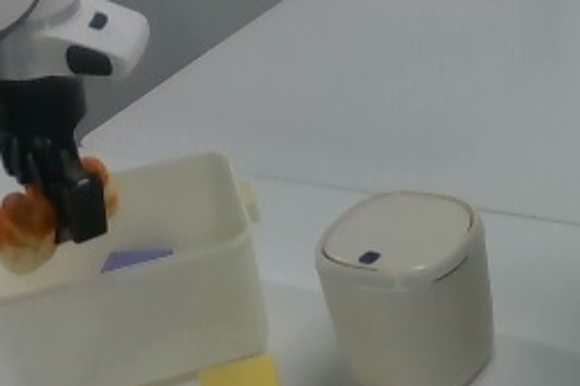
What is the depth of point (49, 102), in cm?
105.1
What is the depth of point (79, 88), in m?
1.07
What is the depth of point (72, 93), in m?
1.06
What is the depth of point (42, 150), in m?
1.08
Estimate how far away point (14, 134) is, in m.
1.06
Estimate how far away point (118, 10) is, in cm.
105.3
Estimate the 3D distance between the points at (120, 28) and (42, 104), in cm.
8.4
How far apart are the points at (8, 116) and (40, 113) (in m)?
0.02
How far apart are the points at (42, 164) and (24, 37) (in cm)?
12.6
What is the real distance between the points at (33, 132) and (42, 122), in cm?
1.1
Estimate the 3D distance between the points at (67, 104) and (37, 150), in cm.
5.4
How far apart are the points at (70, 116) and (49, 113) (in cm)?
1.8
